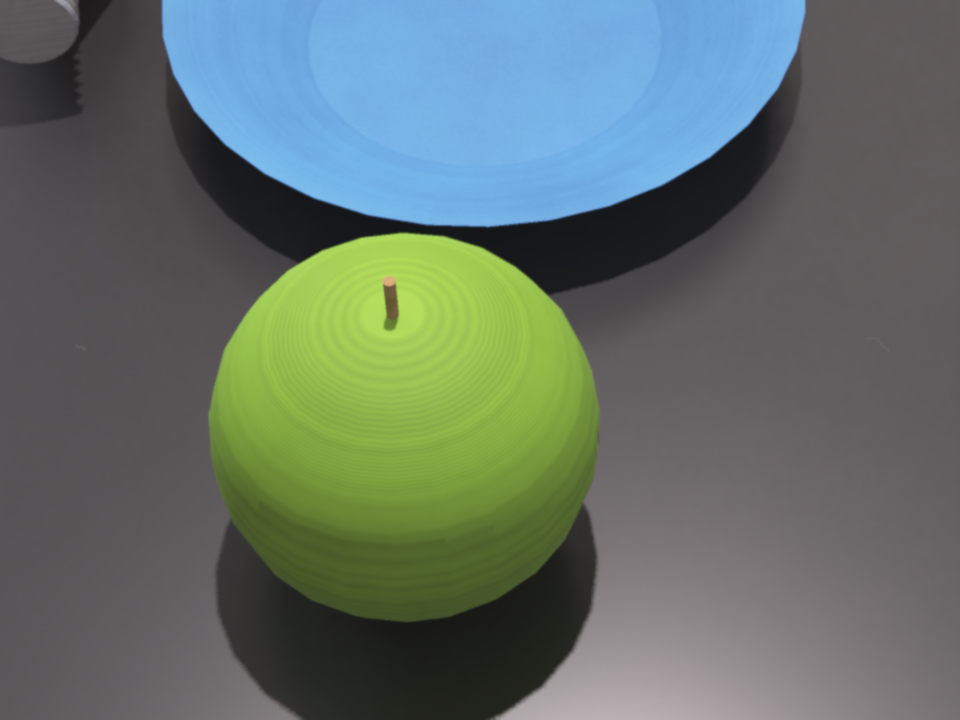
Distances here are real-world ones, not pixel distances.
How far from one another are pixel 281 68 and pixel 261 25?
16mm

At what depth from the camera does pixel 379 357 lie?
0.40 metres

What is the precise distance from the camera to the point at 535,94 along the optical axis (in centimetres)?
54.1

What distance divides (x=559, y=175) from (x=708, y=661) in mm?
134

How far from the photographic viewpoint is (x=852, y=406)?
0.48 m

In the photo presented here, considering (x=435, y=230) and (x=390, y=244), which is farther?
(x=435, y=230)

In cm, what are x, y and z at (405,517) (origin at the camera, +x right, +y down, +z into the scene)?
(-1.4, 3.0, 40.0)

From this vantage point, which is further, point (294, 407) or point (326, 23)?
point (326, 23)

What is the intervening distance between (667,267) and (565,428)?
10.7cm

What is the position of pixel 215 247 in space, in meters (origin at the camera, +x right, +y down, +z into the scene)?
(-0.066, -0.028, 0.518)

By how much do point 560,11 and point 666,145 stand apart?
0.07 m

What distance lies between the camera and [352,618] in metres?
0.45

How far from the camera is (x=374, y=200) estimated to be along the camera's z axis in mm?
498

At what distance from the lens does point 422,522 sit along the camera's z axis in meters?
0.40

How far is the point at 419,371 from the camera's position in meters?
0.40

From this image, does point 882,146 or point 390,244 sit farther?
point 882,146

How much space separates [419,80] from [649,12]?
6.5cm

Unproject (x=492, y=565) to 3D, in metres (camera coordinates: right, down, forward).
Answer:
(0.002, 0.040, 0.412)

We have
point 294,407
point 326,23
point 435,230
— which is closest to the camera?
point 294,407

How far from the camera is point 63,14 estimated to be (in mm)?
526

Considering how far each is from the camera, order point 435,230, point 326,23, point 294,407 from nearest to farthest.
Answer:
1. point 294,407
2. point 435,230
3. point 326,23

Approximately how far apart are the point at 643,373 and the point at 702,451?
1.01 inches

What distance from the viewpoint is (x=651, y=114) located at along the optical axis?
1.739 feet
